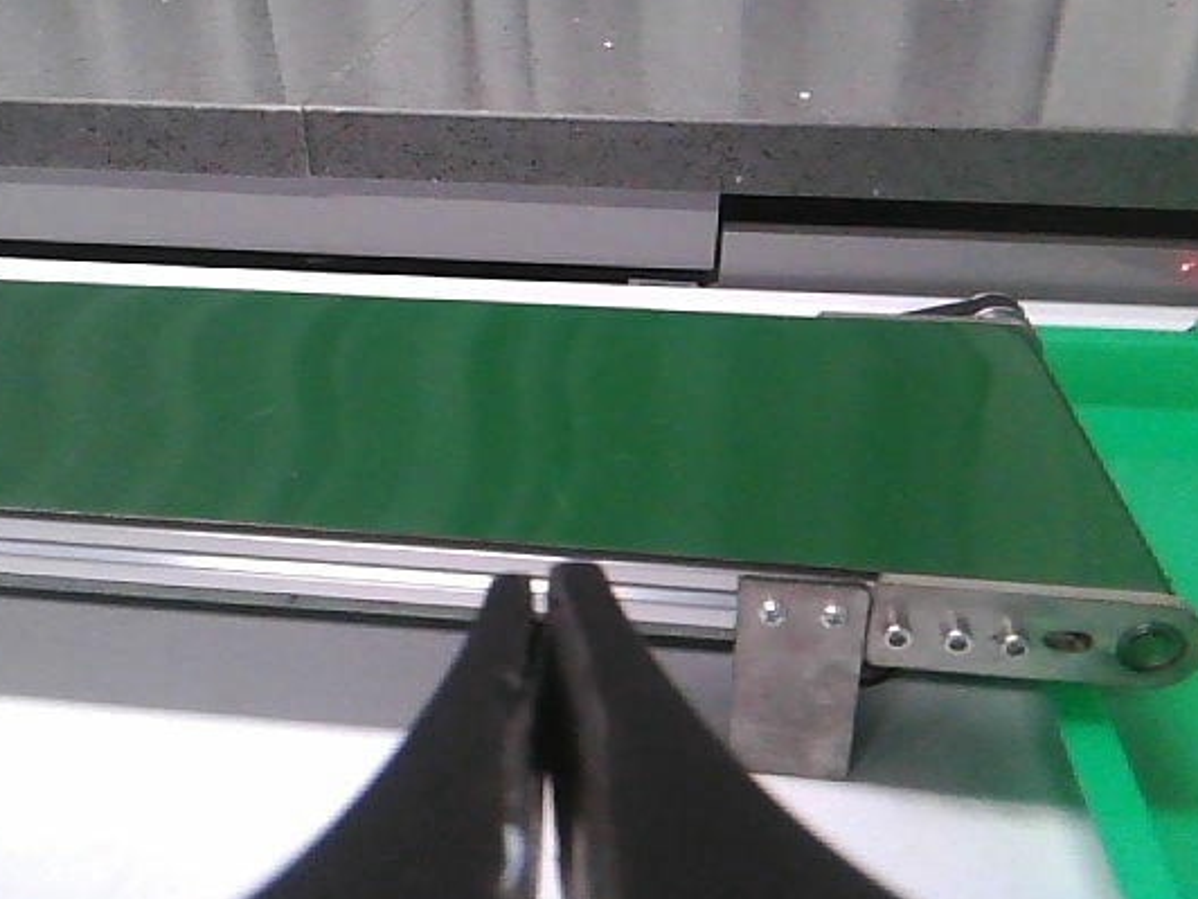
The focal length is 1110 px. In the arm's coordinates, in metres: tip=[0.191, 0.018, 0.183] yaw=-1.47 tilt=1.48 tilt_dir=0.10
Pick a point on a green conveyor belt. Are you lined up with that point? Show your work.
Green conveyor belt: at (456, 422)
Where the gripper would land if lowered straight down: below the picture
Gap right in the picture: about -0.029 m
Gap up in the picture: about 0.221 m
Picture right, in the arm's axes = (cos(yaw), sin(yaw)) = (cos(-1.47), sin(-1.47)) = (0.101, -0.995)
Picture up, in the arm's axes = (-sin(yaw), cos(yaw)) = (0.995, 0.101)
Move = gap right * picture right + gap up * picture up = -0.029 * (0.101, -0.995) + 0.221 * (0.995, 0.101) = (0.217, 0.051) m
Goal = tip + move = (0.191, 0.018) + (0.217, 0.051) = (0.408, 0.069) m
Length of the move = sqrt(0.217^2 + 0.051^2) = 0.223 m
Lined up (within 0.02 m)? 0.223 >= 0.02, so no
